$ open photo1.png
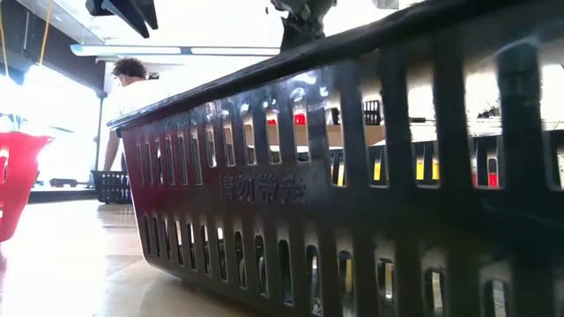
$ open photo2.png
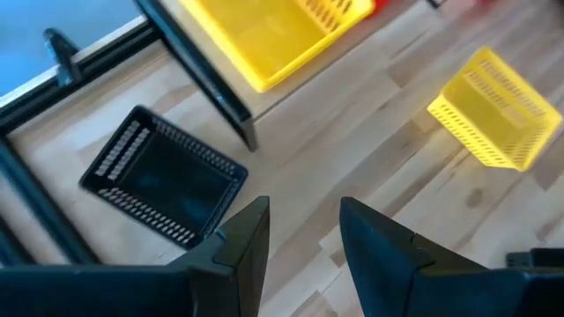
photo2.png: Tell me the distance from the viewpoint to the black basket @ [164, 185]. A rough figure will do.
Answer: Approx. 37 cm
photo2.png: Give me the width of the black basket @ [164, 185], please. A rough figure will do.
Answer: Approx. 16 cm
